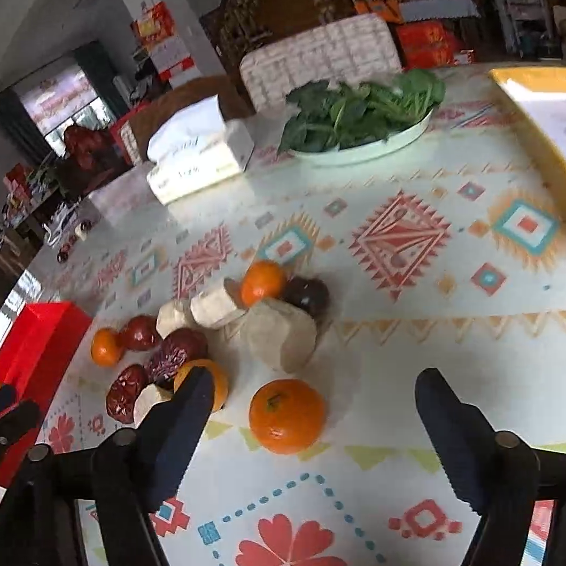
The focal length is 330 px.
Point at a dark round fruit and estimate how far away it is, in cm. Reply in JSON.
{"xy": [311, 294], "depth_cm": 18.7}
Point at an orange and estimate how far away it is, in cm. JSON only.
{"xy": [287, 413], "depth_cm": 13.4}
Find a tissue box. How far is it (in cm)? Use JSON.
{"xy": [186, 171], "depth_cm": 39.2}
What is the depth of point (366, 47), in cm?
65.7
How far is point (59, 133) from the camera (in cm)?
402.8
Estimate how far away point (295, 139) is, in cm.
32.6
